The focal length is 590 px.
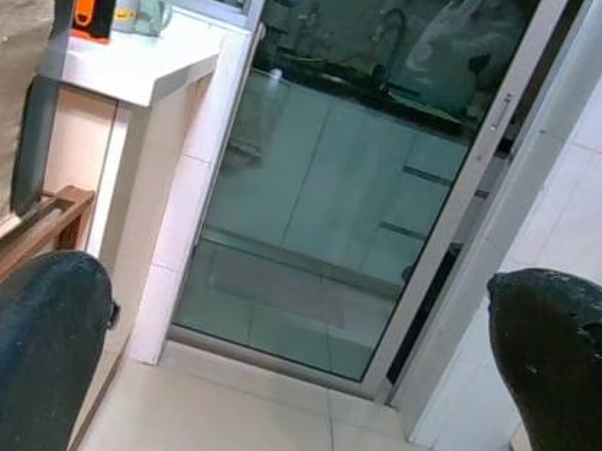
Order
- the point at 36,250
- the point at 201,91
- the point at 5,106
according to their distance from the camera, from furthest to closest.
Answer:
the point at 201,91 > the point at 36,250 > the point at 5,106

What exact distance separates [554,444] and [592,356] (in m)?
0.018

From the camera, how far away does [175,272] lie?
1.189 m

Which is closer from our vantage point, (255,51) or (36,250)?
(36,250)

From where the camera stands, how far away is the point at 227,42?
1070mm

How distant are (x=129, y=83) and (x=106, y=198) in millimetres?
148

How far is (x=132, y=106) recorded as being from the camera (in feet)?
2.215

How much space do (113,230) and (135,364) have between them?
603 mm

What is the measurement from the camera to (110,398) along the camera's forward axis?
1.154 m

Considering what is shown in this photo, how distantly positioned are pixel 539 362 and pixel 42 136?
21.02 inches

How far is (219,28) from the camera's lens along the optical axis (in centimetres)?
106.4

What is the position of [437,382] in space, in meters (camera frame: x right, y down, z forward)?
(0.292, 0.339, 1.278)

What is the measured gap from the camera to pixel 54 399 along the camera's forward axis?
0.074 meters

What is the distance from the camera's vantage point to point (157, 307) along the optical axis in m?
1.208

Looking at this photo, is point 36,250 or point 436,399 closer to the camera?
point 36,250

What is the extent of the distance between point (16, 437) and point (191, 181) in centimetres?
109.5

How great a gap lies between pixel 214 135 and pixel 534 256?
66.9 centimetres

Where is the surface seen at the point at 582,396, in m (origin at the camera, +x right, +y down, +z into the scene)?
(0.037, 0.022, 0.079)

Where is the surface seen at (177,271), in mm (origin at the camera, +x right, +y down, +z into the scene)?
(-257, 94, 1188)

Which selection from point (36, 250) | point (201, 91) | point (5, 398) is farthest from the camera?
point (201, 91)

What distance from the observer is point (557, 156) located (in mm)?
1122

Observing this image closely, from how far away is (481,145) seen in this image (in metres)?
1.239

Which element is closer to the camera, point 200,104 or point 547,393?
point 547,393
